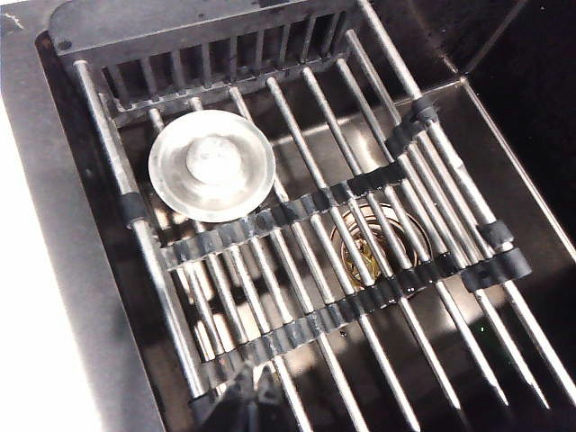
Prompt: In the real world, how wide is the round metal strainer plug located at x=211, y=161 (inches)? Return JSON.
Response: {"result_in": 3.4}

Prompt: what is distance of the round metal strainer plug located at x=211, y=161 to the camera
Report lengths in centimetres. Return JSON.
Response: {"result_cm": 28.0}

